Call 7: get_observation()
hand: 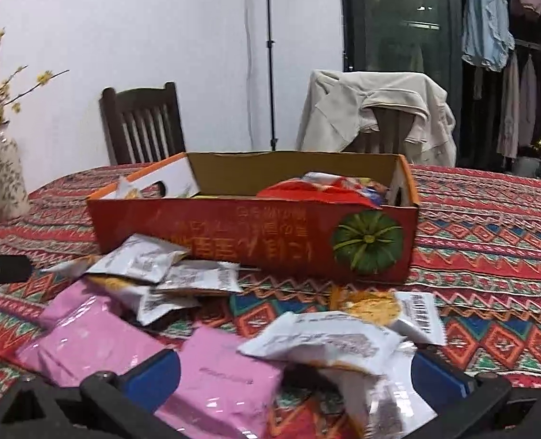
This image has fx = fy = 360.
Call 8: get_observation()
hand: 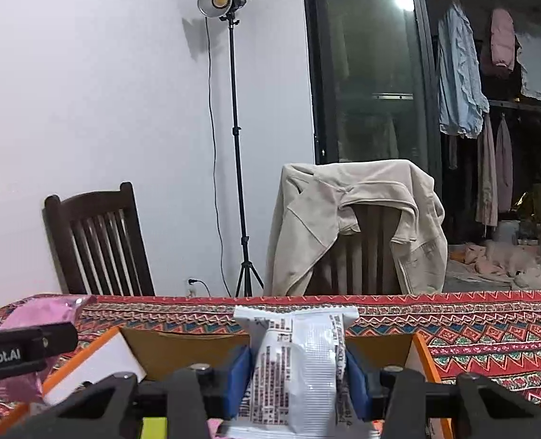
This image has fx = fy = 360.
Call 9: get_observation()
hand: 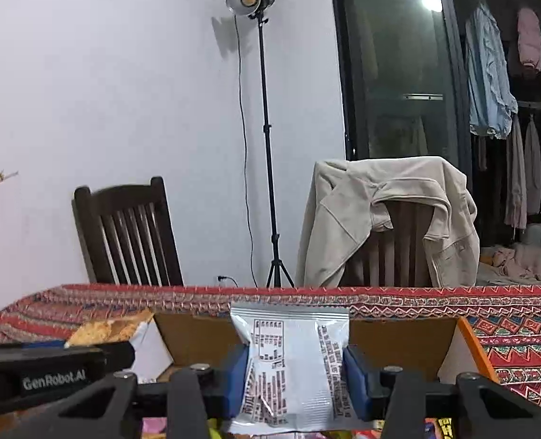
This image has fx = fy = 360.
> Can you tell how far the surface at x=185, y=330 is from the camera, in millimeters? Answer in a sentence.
The depth is 364 millimeters.
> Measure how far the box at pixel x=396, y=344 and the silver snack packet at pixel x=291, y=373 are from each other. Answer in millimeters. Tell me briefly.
approx 215 millimeters
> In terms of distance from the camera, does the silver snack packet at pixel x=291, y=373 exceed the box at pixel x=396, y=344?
no
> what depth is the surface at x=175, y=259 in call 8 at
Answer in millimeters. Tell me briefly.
Approximately 1485 millimeters.
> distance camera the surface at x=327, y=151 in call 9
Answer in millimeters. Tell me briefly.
Around 1827 millimeters.
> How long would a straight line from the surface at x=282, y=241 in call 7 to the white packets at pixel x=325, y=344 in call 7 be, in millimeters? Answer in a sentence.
My estimate is 134 millimeters.
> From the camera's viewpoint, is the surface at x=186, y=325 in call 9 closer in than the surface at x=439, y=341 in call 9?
no
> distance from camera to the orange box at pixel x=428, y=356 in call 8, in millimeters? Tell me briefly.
Depth: 255 millimeters.
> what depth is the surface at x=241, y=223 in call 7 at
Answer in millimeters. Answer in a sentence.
It's roughly 303 millimeters from the lens.
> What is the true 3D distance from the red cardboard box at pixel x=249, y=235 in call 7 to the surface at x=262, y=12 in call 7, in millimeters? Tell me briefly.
approx 1842 millimeters
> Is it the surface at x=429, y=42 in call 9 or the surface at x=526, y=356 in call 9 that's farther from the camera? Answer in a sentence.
That would be the surface at x=429, y=42 in call 9.
